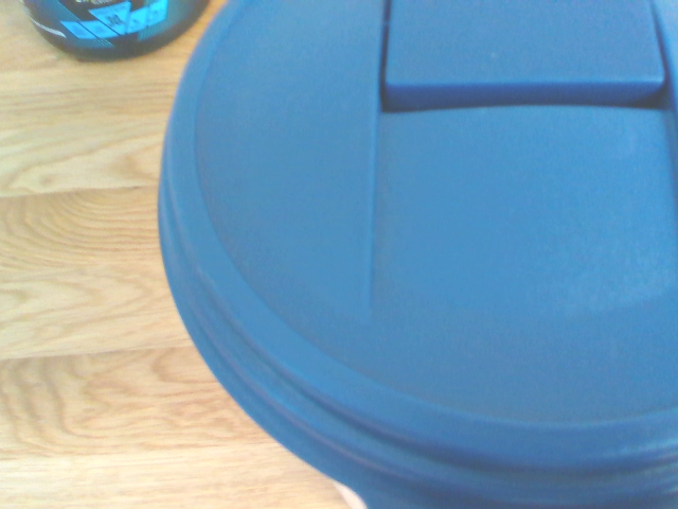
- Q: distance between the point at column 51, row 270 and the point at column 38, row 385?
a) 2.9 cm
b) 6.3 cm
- b
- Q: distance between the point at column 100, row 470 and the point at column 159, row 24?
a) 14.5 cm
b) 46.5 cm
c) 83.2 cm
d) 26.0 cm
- d
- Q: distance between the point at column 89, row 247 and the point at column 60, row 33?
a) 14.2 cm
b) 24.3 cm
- a
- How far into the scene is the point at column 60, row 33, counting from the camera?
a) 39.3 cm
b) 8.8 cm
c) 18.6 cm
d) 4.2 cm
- a
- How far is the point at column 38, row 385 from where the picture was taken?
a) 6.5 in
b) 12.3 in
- b
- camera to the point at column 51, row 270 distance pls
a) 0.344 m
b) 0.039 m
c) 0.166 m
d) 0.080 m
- a
